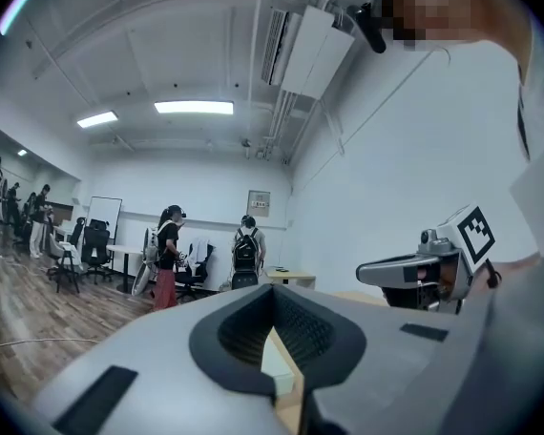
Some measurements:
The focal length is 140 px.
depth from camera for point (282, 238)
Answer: 10.0 feet.
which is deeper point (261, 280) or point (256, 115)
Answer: Point (261, 280).
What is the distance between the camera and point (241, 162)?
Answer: 10.4 feet.
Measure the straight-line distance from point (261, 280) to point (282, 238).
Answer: 3.2 feet.
